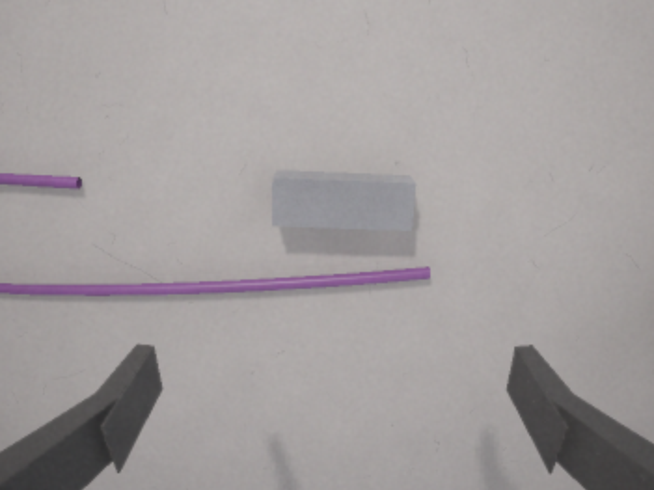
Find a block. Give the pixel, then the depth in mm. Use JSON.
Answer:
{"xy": [343, 200], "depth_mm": 189}

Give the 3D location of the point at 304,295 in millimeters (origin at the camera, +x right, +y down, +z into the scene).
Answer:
(-11, 24, 221)

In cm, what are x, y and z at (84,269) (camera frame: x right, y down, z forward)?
(-12.3, 1.5, 21.7)

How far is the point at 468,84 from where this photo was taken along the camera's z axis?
0.609ft

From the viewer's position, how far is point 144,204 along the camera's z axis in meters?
0.20

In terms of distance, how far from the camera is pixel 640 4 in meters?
0.17

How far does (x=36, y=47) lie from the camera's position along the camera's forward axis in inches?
6.97

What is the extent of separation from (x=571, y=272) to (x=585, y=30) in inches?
4.75

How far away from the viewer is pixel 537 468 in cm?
27.3

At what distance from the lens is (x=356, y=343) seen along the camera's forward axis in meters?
0.23

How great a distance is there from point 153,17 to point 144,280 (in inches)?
4.85

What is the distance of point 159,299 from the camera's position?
0.22 meters

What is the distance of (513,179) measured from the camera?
0.659 ft
